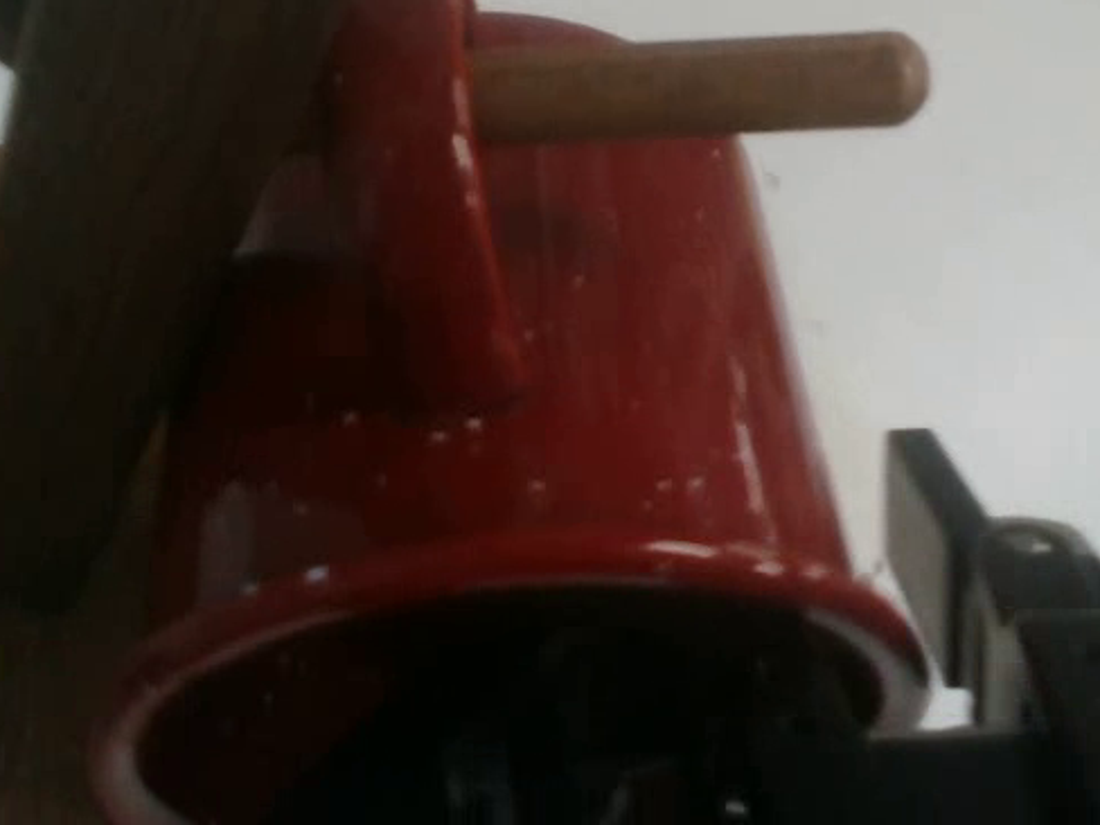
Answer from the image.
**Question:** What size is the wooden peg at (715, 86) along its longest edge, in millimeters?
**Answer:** 43 millimetres

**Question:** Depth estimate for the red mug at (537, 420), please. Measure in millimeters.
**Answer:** 128 millimetres

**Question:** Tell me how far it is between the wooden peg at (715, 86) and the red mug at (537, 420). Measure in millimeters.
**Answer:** 36 millimetres

